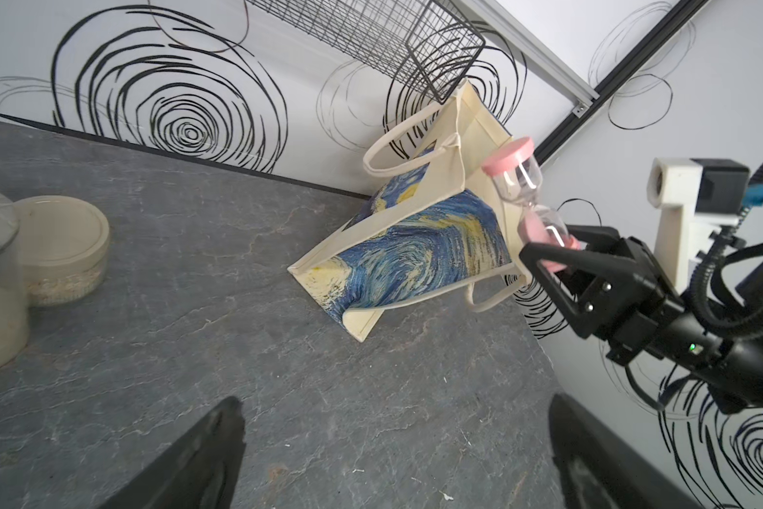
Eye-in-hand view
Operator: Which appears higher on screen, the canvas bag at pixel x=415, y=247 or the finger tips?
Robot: the canvas bag at pixel x=415, y=247
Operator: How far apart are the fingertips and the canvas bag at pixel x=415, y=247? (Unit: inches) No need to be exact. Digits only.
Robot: 14
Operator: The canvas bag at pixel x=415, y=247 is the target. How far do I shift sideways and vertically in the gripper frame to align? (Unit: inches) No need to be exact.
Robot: right 1 and down 6
